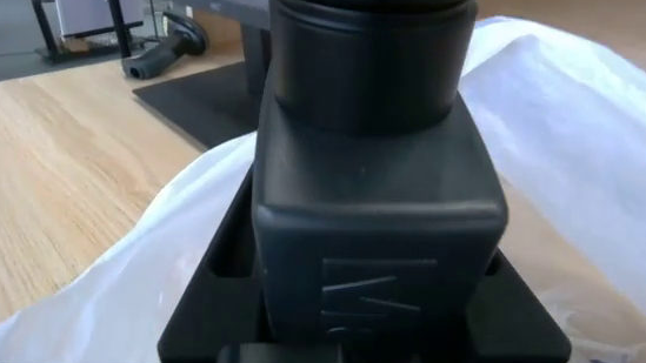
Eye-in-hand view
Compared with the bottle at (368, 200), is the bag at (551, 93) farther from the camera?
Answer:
Yes
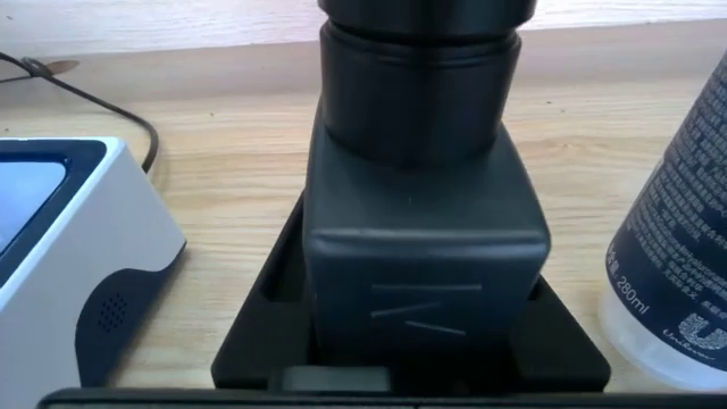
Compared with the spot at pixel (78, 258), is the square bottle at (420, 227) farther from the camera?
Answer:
No
